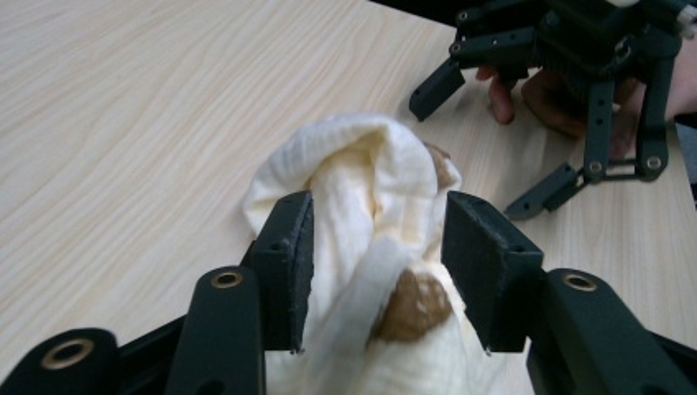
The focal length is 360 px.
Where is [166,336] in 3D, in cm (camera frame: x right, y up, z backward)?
(-3.3, -2.5, -6.5)

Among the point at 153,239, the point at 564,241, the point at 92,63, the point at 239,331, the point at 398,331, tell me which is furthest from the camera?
the point at 92,63

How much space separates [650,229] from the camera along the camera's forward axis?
0.216 meters

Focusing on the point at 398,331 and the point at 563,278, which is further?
the point at 398,331

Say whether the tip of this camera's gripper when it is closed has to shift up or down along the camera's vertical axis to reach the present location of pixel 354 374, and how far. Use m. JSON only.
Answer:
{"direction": "down", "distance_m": 0.053}

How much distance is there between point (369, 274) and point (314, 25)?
0.259 meters

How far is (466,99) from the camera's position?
0.888 ft

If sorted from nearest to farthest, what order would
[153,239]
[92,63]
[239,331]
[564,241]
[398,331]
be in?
[239,331] < [398,331] < [153,239] < [564,241] < [92,63]

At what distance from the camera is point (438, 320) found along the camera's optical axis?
0.394ft

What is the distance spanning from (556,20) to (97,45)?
0.308m

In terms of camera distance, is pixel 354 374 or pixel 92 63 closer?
pixel 354 374

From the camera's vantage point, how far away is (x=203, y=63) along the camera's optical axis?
26.4 centimetres

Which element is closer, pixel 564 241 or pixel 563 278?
pixel 563 278

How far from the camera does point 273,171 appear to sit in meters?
0.169

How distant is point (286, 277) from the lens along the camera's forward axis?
7.2 cm

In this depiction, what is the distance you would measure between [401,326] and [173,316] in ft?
0.337

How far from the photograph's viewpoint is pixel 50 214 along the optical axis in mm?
179

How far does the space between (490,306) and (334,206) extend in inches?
3.31

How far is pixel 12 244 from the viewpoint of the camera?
0.552 feet

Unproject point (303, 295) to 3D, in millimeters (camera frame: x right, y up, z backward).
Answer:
(-11, -23, -83)

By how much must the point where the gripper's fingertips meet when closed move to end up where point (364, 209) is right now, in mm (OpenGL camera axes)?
(-3, 2, -33)

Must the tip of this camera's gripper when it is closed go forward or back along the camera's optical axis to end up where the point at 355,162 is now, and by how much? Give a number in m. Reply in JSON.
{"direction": "forward", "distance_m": 0.042}

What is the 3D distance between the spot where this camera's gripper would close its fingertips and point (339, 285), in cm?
3.5

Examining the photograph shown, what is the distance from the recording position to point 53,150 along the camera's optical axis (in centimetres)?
20.3

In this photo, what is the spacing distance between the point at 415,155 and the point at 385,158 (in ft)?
0.040

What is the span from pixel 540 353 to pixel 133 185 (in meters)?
0.204

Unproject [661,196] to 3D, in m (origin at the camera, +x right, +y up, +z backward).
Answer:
(0.206, 0.001, -0.233)
